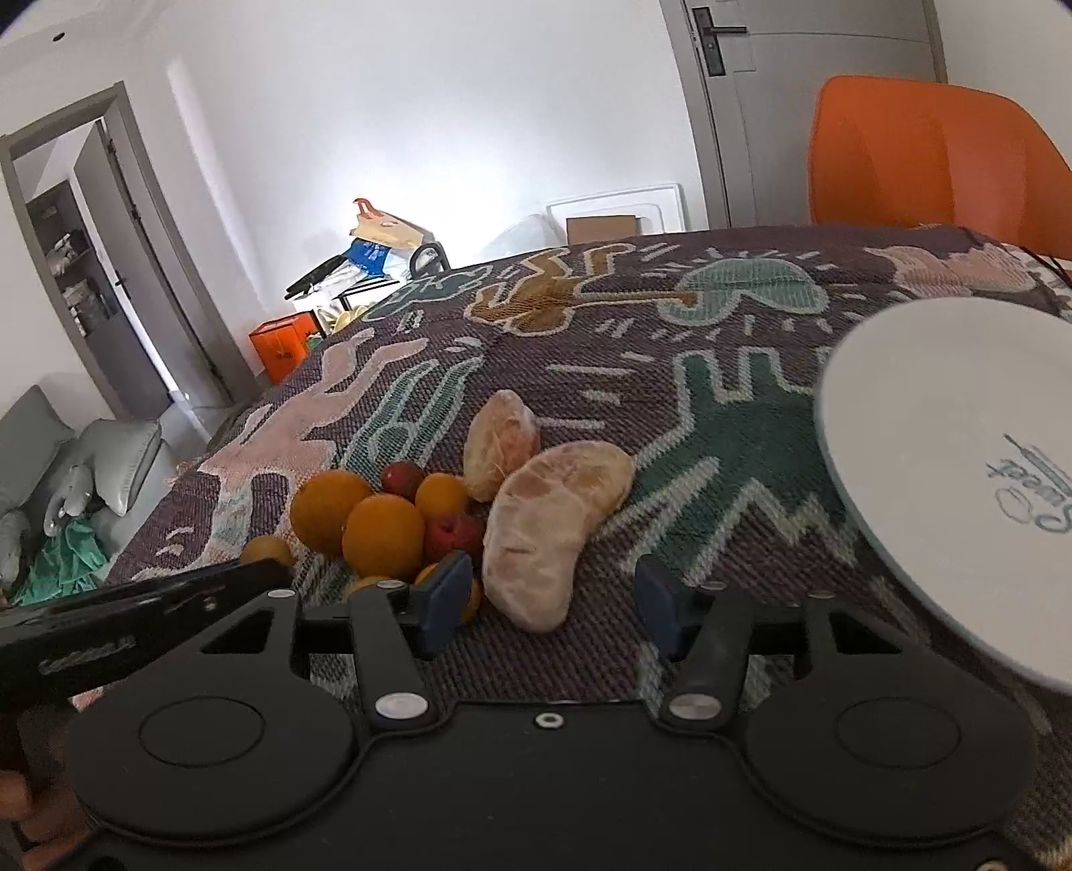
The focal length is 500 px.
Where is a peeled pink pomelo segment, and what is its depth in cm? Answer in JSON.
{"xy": [553, 503], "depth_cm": 19.0}
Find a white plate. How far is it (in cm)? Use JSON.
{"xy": [943, 409], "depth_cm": 16.8}
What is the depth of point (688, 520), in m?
0.181
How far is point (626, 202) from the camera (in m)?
1.500
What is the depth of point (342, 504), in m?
0.204
